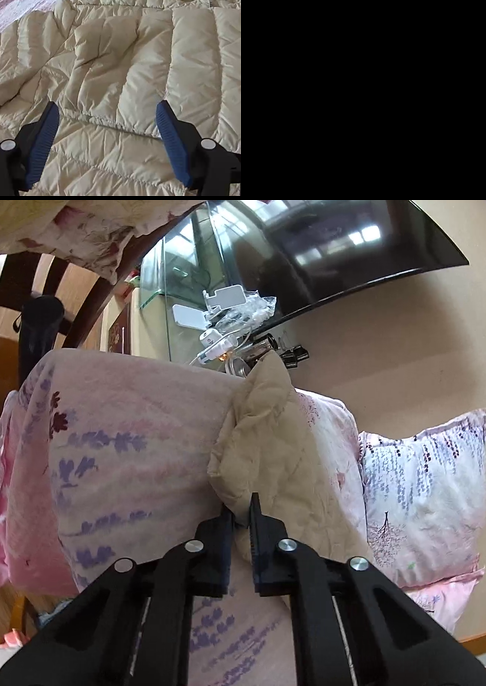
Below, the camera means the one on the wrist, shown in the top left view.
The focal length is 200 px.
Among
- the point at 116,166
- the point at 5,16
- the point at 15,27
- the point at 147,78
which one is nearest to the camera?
the point at 116,166

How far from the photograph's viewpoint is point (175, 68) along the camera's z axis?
0.614 feet

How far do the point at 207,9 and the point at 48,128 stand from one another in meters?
0.207

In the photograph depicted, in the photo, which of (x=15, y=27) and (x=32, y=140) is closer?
(x=32, y=140)

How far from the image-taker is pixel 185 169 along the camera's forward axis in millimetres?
77

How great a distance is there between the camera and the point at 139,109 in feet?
0.594

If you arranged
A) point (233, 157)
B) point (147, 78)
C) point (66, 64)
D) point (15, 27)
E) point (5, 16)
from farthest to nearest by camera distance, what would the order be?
point (5, 16) → point (15, 27) → point (66, 64) → point (147, 78) → point (233, 157)

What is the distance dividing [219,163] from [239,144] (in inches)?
3.35

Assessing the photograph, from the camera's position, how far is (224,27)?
0.187 m

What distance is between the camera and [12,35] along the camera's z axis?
281 mm

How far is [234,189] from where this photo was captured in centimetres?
12.5

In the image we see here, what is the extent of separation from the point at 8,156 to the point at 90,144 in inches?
4.40

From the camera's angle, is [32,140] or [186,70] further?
[186,70]

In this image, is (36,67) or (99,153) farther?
(36,67)

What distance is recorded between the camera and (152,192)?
0.144 meters

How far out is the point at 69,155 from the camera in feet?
0.587

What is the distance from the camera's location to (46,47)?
23.9 cm

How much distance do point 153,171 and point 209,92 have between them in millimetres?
80

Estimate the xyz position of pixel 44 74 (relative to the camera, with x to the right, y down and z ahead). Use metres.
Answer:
(-0.092, -0.026, 0.232)

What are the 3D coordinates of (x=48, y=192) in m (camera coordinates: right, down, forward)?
(-0.063, 0.090, 0.164)

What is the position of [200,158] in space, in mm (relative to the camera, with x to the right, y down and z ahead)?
(34, 27, 79)

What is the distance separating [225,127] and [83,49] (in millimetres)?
165

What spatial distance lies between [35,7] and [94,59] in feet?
0.814
